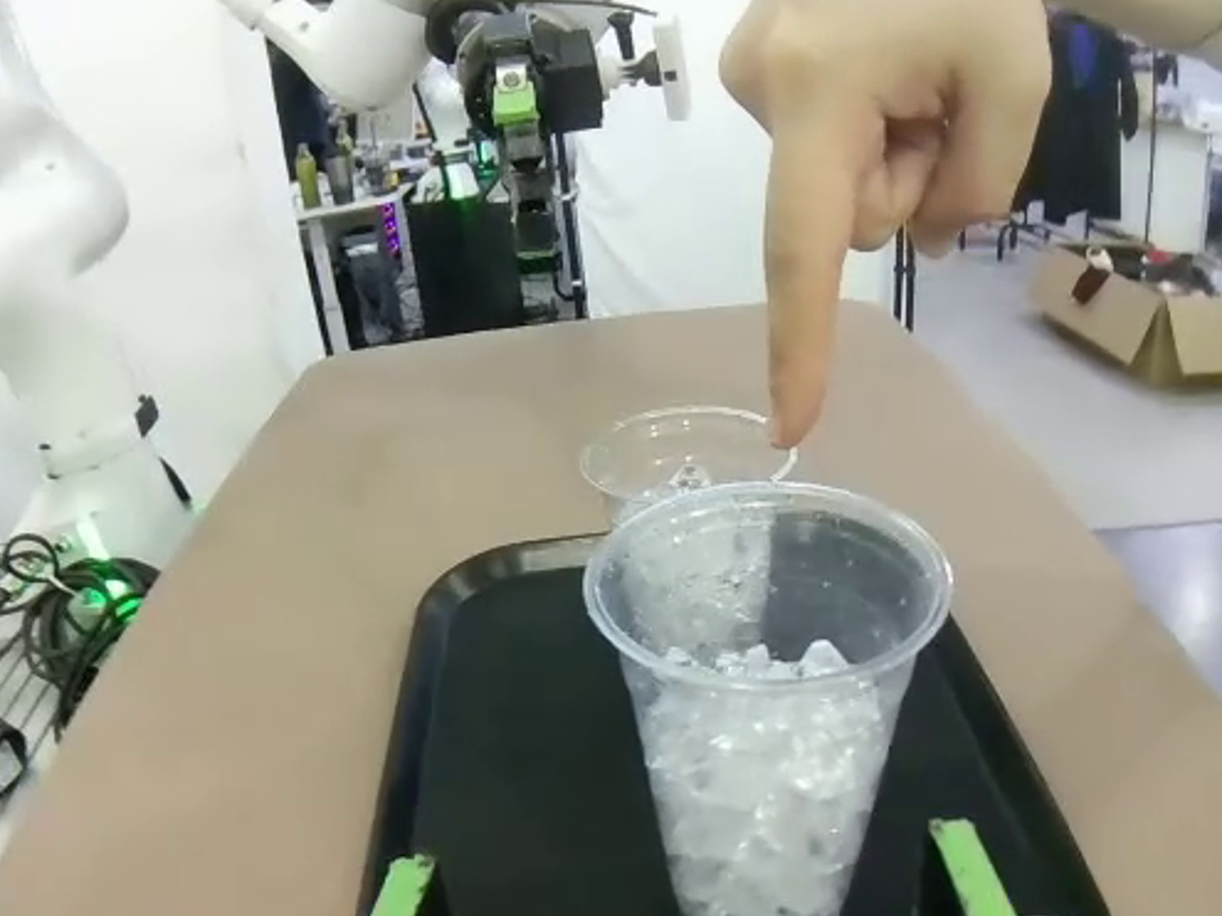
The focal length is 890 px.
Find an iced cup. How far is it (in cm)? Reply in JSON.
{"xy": [768, 611], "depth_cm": 25.9}
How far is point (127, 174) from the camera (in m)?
1.53
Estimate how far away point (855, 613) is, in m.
0.25
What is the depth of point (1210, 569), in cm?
190.9
